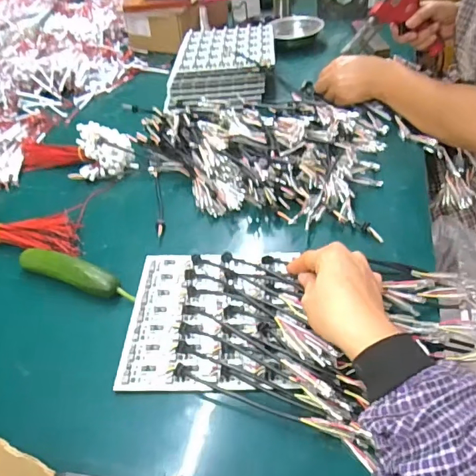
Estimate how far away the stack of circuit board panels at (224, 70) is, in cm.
88.8
